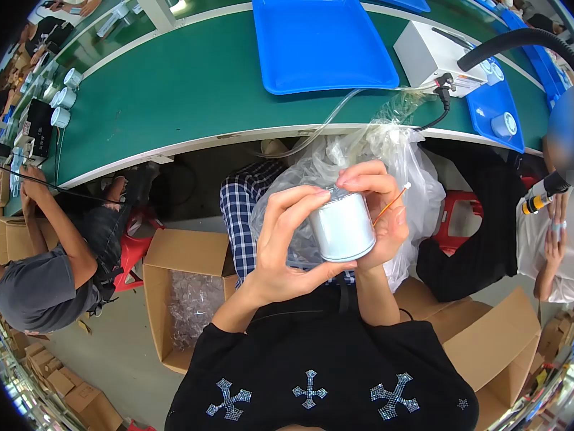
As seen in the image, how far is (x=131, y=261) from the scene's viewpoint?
708 mm

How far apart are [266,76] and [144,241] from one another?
784mm

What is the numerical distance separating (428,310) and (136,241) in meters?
1.222

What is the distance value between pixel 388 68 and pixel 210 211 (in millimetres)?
998

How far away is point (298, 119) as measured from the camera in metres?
0.350

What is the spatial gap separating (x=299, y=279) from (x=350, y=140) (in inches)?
11.73

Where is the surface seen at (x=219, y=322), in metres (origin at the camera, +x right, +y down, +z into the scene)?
(-0.115, 0.177, 0.325)

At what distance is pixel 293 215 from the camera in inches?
6.70

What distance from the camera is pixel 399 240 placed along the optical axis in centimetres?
16.4

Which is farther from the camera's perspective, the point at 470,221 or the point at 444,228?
the point at 470,221

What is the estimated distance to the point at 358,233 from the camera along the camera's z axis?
0.186m

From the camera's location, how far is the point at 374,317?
1.012ft

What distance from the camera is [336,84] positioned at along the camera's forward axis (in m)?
0.331

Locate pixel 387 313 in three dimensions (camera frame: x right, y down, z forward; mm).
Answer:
(159, 155, 299)

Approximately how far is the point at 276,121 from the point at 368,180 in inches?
9.46

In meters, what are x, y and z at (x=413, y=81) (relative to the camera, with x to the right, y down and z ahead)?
(0.252, -0.277, 0.335)

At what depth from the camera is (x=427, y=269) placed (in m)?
0.785

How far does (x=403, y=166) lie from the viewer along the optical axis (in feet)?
1.290

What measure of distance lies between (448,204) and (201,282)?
1338 mm
